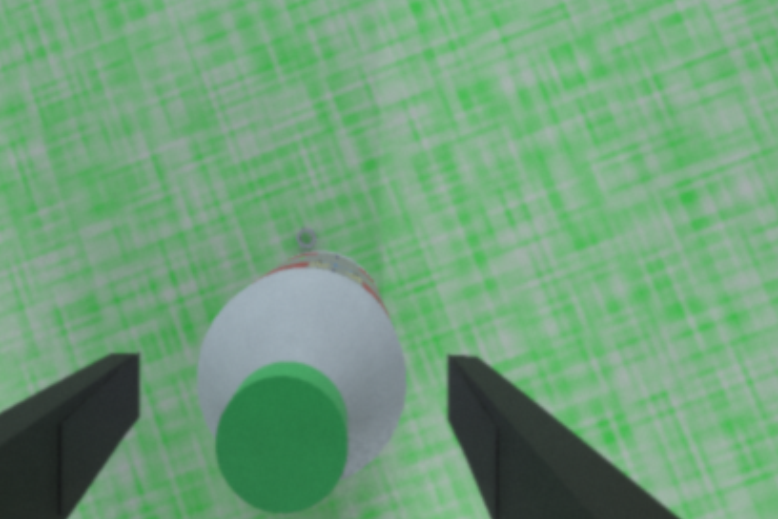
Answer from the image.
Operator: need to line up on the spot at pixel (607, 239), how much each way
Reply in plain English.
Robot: Shift it 6.0 in to the right and 0.9 in up.
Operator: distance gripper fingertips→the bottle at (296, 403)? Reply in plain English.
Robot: 0.8 in in a straight line.
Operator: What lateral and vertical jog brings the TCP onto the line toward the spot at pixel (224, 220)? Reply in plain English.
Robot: You'd go 1.9 in to the left and 1.2 in up.
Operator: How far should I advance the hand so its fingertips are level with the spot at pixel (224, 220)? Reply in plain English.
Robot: Approx. 6.0 in.
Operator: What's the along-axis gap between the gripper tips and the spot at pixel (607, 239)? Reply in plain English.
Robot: Looks like 5.7 in.
